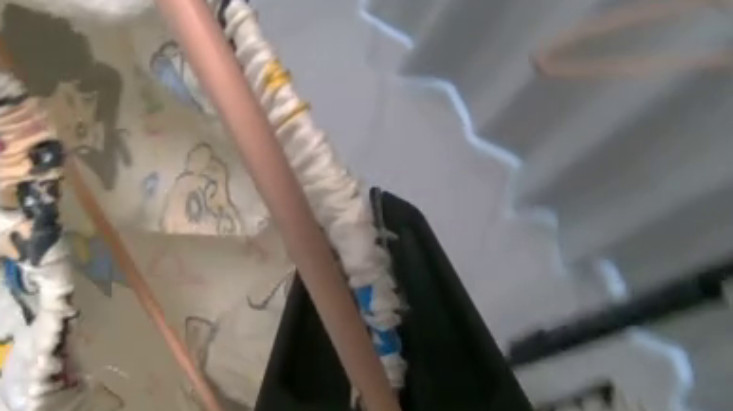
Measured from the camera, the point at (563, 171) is 1.29 meters away.
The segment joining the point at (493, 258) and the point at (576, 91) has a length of 0.38 meters.
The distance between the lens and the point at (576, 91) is 1.26 meters.
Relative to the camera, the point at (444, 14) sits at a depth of 1.38 meters.
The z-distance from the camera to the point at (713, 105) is 1.08 meters.
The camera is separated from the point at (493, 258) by 1.36 meters.
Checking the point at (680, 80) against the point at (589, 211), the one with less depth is the point at (680, 80).
